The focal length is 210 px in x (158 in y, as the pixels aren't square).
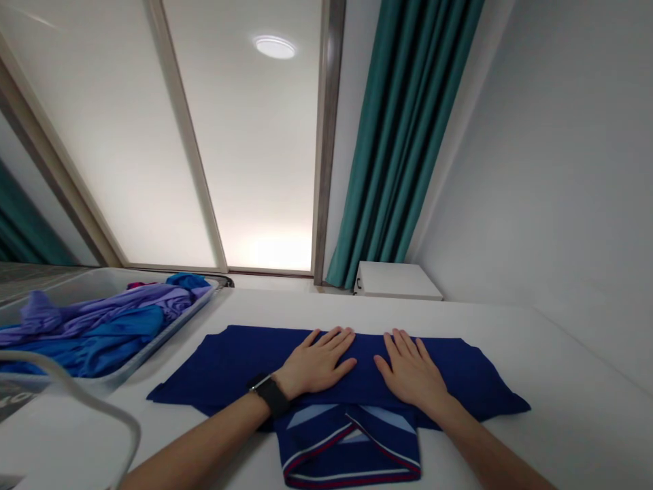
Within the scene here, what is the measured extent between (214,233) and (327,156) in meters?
1.242

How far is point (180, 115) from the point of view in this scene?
1.292 m

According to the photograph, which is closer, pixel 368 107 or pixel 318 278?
pixel 368 107

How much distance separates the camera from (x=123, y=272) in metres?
0.607

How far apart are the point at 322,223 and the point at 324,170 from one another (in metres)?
0.445

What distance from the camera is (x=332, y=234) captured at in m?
1.492

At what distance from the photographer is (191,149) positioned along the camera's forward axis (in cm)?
141.1

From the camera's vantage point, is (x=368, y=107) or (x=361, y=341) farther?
(x=368, y=107)

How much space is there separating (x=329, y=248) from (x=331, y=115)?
102.2cm

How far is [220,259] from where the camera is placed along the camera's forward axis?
204.1 cm

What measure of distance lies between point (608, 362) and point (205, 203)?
6.952 ft

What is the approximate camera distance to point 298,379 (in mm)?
317

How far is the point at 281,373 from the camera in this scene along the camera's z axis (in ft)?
1.066

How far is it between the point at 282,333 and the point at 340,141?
1.230 meters

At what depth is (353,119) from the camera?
42.03 inches

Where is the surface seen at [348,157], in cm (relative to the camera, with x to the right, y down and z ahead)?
(12.7, -63.5, 117.2)

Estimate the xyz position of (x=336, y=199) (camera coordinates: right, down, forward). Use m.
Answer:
(0.071, -0.375, 1.335)

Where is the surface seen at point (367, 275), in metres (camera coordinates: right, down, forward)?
(0.254, 0.247, 1.276)

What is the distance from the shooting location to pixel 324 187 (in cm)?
135.6

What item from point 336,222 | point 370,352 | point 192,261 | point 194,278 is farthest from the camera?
point 192,261

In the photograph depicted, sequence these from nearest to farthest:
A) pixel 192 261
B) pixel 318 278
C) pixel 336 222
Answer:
pixel 336 222
pixel 318 278
pixel 192 261

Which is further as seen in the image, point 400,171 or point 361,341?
point 400,171

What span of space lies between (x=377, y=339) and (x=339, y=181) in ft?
3.700
